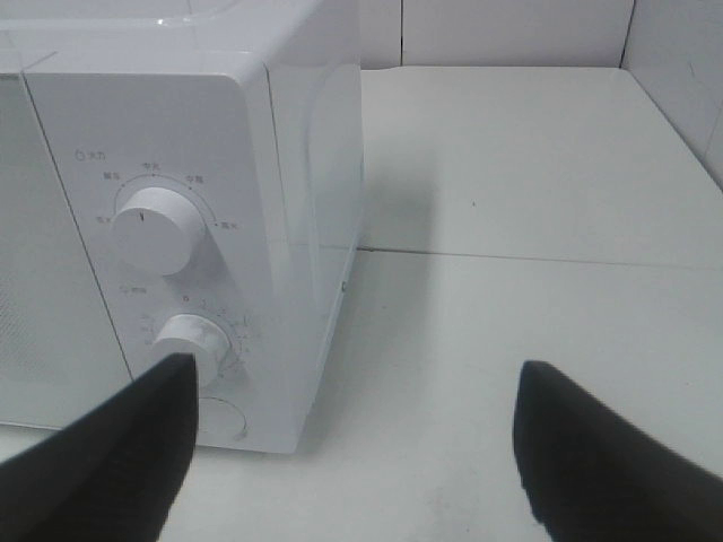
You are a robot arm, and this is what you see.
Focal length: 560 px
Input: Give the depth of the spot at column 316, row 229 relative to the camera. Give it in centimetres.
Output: 36.3
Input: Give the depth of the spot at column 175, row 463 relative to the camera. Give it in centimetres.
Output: 10.4
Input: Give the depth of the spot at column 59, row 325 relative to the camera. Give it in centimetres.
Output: 31.2
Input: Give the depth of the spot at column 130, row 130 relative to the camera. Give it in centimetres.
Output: 23.8
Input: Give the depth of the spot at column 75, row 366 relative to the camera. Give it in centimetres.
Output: 32.9
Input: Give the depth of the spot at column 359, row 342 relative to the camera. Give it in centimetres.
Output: 44.7
